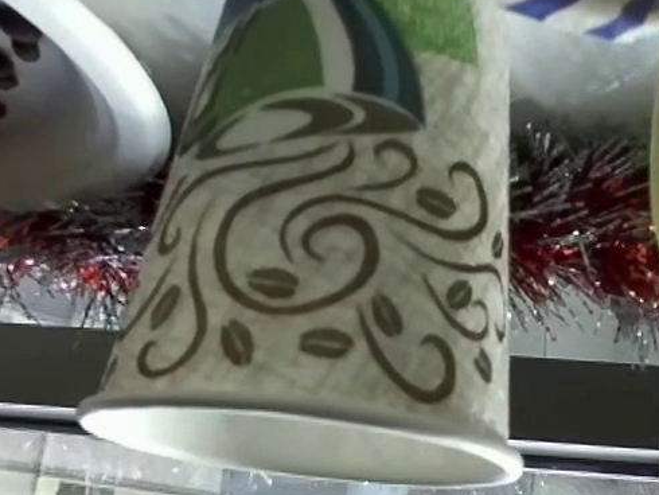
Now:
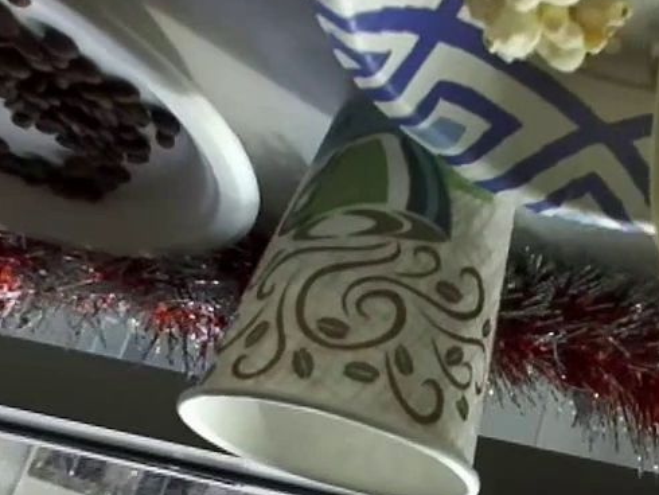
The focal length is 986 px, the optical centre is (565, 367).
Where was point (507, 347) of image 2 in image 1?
[522, 257]
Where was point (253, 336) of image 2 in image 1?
[161, 311]
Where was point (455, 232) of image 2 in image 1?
[430, 113]
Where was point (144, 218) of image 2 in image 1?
[35, 159]
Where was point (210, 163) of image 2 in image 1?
[85, 71]
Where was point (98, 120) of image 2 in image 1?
out of view
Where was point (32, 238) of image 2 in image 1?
out of view
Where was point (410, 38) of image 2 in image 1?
out of view
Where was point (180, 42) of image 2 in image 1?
out of view
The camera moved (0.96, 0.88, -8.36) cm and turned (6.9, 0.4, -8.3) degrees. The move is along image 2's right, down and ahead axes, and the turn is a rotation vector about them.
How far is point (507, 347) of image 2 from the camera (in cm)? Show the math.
Same point in image 1: (522, 257)
Lens distortion: small
Without the rotation = (522, 257) rotated by (-6.9, -0.4, 8.3) degrees = (523, 370)
Disparity in y = 370 − 347 = 23 px
Pixels from centre = 370 − 367 = 3 px
Depth = (focal length × move down − pixels from centre × move ahead) / disparity = (986 × 0.88 − 3 × (-8.36)) / 23 = (867.68 − (-25.08)) / 23 = 892.76 / 23 = 38.8 cm
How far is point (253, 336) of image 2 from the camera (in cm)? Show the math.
Same point in image 1: (161, 311)
Lens distortion: small
Without the rotation = (161, 311) rotated by (-6.9, -0.4, 8.3) degrees = (158, 371)
Disparity in x = 158 − 253 = -95 px
Pixels from centre = 158 − 565 = -407 px
Depth = (focal length × move right − pixels from centre × move ahead) / disparity = (986 × 0.96 − (-407) × (-8.36)) / (-95) = (946.56 − 3402.52) / (-95) = -2455.96 / (-95) = 25.9 cm
